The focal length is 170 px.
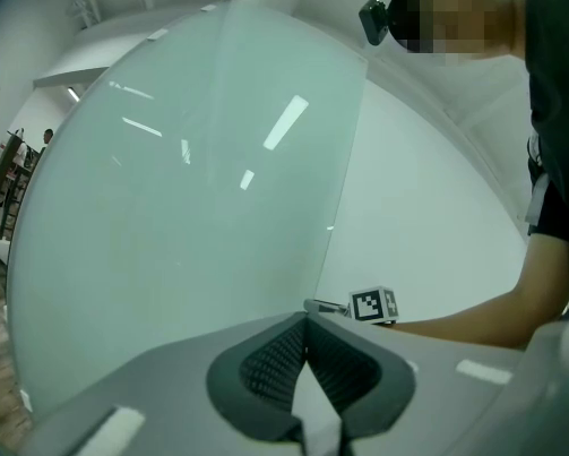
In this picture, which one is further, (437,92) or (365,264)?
(437,92)

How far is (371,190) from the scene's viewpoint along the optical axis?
2.044 ft

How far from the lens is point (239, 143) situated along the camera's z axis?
54.8cm

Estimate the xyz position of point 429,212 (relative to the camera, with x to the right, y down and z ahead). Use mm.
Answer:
(716, -84, 670)

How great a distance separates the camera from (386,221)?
0.610 metres

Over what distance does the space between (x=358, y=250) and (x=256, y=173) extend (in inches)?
17.18

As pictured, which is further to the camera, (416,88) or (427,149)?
(416,88)

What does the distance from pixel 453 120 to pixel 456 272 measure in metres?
2.004

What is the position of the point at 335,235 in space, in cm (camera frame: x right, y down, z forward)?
(17.3, 2.7, 56.2)

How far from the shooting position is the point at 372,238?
585mm

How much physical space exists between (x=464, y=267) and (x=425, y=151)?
0.742 meters

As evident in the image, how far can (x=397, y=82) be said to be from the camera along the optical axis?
3.758 ft

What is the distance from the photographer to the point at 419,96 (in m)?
1.214

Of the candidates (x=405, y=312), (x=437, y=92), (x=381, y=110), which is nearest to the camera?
(x=405, y=312)

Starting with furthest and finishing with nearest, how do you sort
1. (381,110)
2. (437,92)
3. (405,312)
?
(437,92), (381,110), (405,312)

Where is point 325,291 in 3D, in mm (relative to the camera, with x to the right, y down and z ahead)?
(129, 207, 521)

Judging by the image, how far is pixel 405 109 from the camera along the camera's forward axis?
80.9 cm

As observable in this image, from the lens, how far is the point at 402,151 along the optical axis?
0.712 meters

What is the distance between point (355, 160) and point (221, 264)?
0.630m

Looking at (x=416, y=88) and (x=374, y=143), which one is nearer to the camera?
(x=374, y=143)

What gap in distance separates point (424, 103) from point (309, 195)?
1.959 m

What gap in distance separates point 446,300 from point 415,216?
18.75 inches

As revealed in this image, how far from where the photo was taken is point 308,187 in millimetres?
571
